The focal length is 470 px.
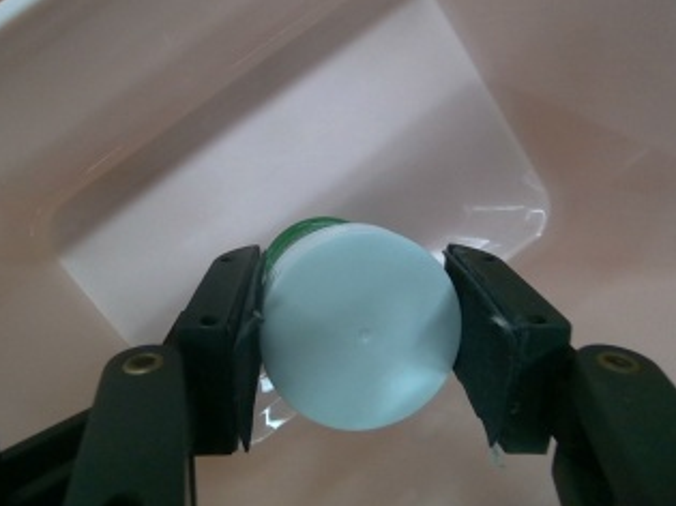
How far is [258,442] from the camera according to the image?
22.9 centimetres

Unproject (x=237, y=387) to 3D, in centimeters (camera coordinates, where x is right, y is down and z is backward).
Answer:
(-1.7, 2.2, -7.5)

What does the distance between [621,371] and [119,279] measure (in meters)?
0.193

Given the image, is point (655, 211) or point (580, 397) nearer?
point (580, 397)

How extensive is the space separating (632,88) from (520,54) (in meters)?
0.050

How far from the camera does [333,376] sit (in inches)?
3.54

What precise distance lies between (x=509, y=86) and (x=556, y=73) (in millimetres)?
29

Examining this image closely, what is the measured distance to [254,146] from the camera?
205 millimetres

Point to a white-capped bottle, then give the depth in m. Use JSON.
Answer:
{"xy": [359, 322], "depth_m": 0.090}

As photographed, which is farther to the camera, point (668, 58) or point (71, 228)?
point (71, 228)

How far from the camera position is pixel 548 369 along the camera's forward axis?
0.248 ft

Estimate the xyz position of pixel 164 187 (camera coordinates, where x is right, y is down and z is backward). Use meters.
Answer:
(-0.076, -0.029, -0.200)

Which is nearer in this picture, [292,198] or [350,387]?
[350,387]

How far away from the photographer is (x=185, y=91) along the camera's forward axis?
19.5cm

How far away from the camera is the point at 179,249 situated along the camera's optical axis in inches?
8.09

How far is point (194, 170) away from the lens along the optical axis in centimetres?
20.1

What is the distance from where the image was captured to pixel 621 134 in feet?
0.579

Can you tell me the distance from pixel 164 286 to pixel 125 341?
0.104 feet
